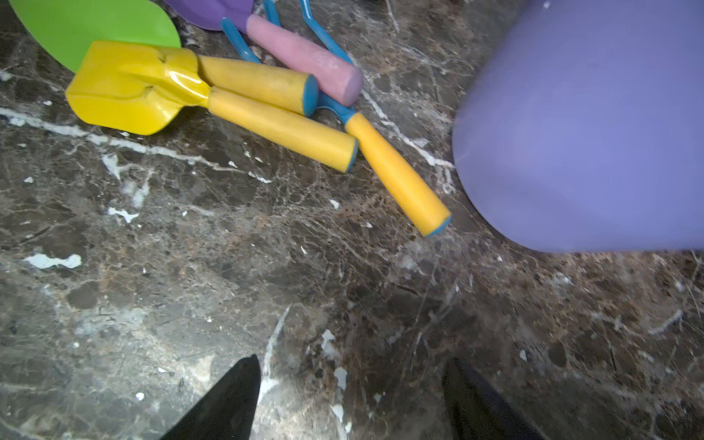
The straight-line distance between the gripper tips and the yellow spade is 20.3 centimeters.
